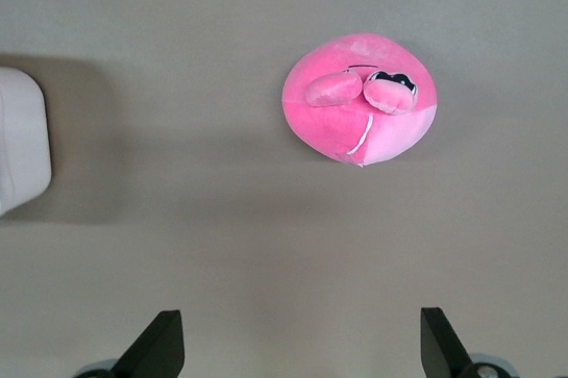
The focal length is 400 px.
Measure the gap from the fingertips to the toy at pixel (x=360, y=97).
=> I'd put it at 30.3 centimeters.
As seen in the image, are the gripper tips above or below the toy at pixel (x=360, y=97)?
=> In the image, the gripper tips are below the toy at pixel (x=360, y=97).
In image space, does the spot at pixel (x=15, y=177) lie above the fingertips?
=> Yes.
